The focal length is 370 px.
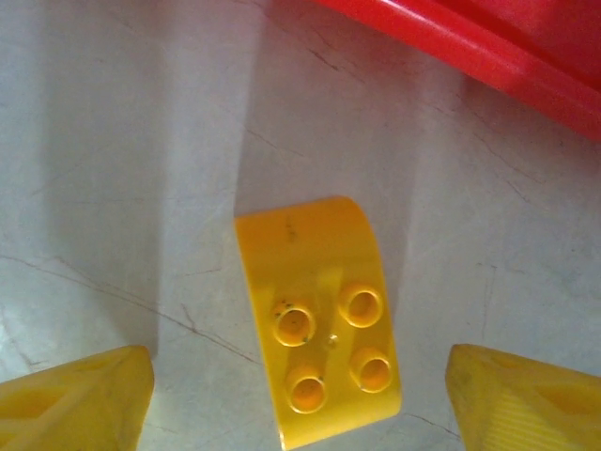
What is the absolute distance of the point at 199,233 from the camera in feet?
0.32

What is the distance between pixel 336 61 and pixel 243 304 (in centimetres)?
7.1

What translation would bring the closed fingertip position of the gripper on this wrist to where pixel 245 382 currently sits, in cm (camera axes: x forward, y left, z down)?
(0.9, 1.5, 0.8)

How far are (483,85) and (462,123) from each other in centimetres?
1.3

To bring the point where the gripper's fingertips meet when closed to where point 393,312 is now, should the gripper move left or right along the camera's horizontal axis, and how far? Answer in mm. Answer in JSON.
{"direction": "right", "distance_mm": 29}

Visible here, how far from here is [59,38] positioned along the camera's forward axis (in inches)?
3.39

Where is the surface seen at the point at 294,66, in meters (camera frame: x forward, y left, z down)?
(0.098, 0.000, -0.043)

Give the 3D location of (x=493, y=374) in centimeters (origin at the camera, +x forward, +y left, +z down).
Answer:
(7.3, -4.0, 3.0)

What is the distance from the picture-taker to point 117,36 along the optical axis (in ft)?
0.29

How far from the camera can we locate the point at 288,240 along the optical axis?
0.09m

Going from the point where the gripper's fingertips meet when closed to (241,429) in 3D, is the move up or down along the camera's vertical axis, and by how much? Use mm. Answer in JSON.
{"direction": "down", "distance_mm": 22}

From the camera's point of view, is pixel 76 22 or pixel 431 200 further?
pixel 431 200

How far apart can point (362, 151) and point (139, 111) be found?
0.195 feet

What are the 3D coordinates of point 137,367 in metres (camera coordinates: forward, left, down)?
(0.086, 0.037, 0.033)

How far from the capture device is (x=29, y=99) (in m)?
0.09

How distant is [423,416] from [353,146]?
86mm

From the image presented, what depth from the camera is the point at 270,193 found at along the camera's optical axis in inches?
3.90

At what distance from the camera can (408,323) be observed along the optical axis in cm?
11.1

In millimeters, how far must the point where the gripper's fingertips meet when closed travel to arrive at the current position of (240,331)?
19

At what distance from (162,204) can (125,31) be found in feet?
0.14

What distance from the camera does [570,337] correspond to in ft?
0.41

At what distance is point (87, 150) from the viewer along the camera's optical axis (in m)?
0.09
